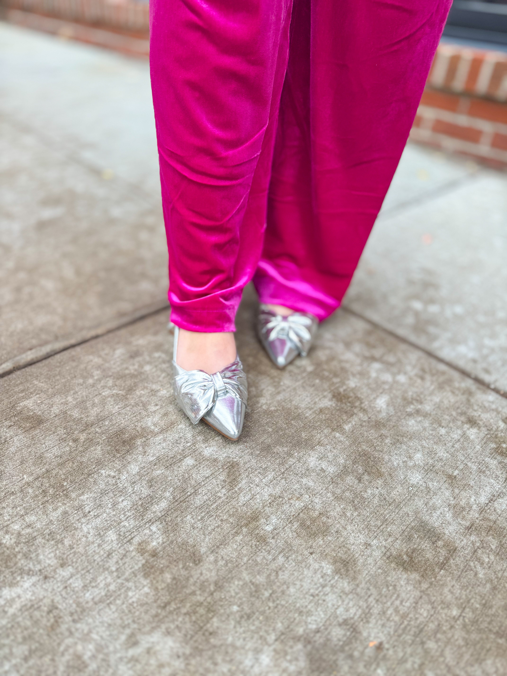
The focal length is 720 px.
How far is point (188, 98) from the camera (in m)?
1.279
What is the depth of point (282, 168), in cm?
152.7
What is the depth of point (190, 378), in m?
1.428
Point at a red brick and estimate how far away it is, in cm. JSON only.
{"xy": [457, 131], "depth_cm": 254.4}
